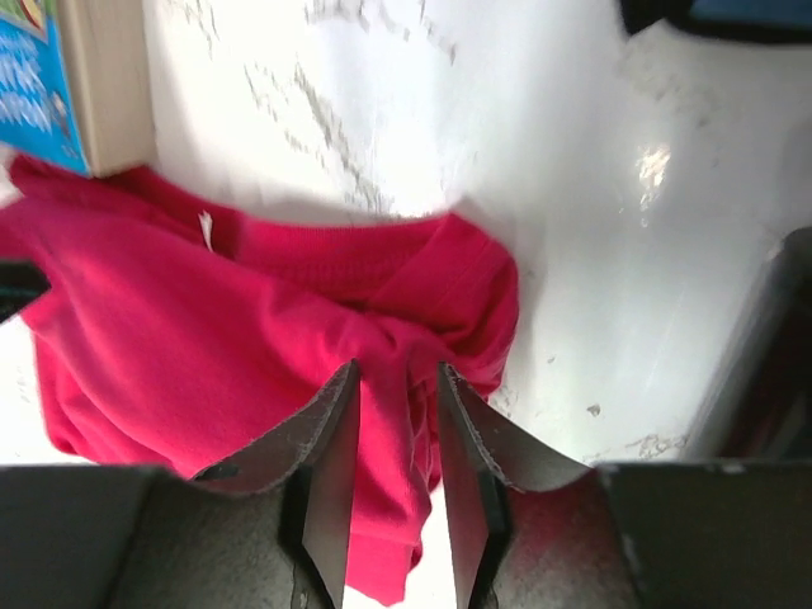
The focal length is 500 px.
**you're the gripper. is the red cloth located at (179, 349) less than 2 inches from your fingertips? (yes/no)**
no

